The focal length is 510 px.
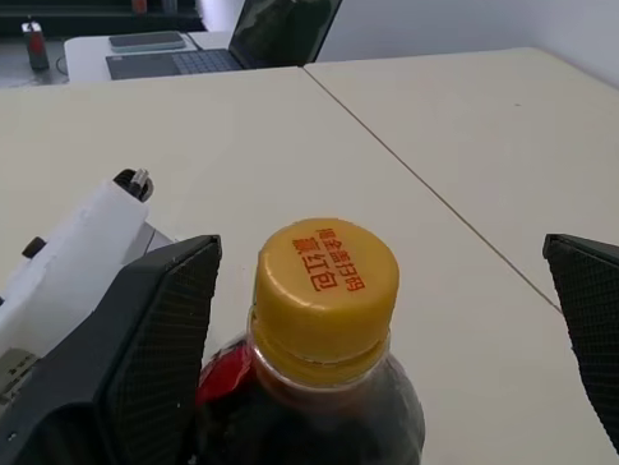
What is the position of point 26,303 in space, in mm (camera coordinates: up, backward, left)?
(-13, -95, 52)

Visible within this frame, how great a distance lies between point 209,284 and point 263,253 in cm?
1.0

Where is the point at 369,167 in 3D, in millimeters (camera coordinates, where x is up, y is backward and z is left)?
(59, -459, -56)

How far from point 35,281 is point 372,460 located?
0.237 feet

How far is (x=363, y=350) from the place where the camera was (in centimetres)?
8.3

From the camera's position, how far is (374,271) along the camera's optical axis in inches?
3.28

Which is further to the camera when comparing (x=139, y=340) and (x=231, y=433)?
(x=231, y=433)

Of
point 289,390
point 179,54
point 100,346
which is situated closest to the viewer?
point 100,346

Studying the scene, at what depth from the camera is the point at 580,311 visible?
0.294ft

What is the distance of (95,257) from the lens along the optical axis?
104 millimetres

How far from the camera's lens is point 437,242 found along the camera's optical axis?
37.8 centimetres

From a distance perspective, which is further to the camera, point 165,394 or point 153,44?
point 153,44

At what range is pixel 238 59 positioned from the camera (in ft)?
3.149

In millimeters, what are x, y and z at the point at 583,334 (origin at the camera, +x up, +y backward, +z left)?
(-18, -89, -50)

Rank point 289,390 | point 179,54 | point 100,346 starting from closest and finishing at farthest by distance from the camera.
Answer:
point 100,346
point 289,390
point 179,54

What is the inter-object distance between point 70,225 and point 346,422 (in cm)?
6.8

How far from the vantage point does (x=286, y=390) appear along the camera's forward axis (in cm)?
9.0

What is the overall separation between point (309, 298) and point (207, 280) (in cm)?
1.8

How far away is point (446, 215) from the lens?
1.332ft

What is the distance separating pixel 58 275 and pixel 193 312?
0.032m

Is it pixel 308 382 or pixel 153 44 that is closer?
pixel 308 382

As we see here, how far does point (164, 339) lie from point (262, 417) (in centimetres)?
2.9

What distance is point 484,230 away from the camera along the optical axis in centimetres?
39.2
